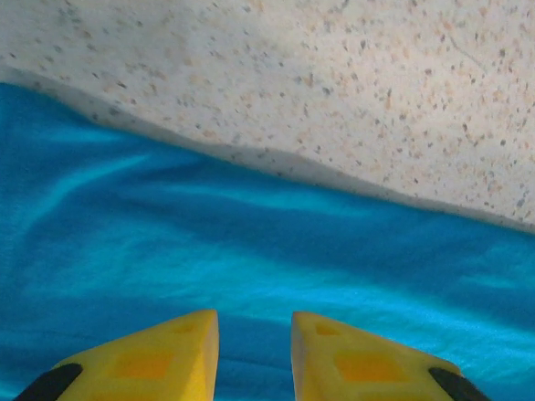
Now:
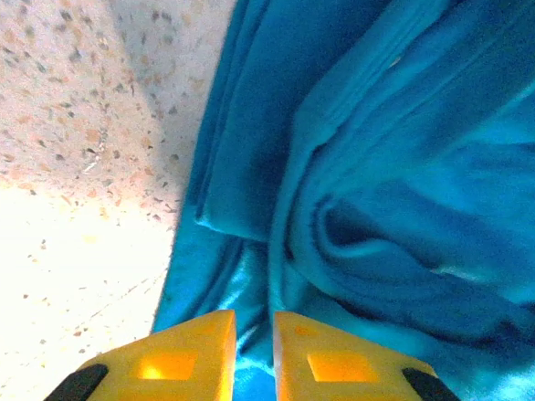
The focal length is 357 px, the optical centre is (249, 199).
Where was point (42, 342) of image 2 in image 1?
out of view
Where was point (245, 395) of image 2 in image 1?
out of view
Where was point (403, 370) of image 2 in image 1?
on the gripper
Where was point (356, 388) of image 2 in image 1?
on the gripper
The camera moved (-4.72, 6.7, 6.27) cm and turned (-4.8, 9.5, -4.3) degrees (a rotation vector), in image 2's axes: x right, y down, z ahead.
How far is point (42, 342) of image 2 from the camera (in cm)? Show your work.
In image 1: out of view, so can't triangulate
Depth ~ 12.8 cm
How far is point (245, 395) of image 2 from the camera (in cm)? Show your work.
In image 1: out of view, so can't triangulate
Depth ~ 15.9 cm
